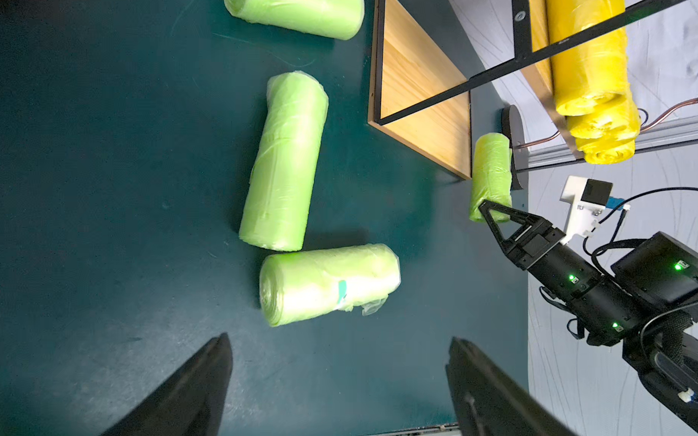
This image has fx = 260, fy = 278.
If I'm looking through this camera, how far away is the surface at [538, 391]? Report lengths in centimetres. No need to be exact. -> 66cm
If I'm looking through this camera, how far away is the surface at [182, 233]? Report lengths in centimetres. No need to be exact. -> 18cm
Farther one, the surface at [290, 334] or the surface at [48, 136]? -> the surface at [290, 334]
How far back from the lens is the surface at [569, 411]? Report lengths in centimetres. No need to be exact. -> 62cm
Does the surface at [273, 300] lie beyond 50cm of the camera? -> no
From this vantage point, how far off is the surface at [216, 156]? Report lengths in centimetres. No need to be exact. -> 20cm
